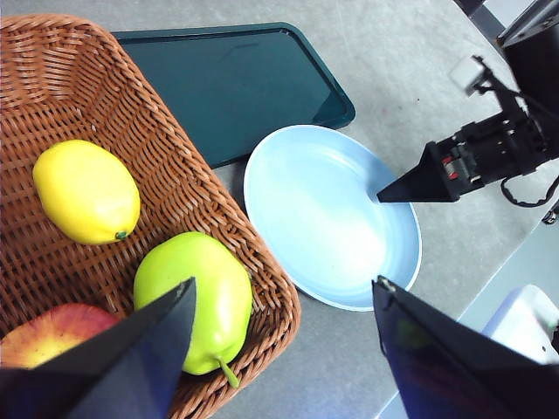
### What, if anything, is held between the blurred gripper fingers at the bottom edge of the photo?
Nothing

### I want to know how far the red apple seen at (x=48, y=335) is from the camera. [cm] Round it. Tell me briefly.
19 cm, roughly.

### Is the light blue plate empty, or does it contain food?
Empty

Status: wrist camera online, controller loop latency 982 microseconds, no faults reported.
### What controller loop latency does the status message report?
The reported controller loop latency is 982 microseconds.

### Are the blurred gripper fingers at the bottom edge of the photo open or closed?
Open

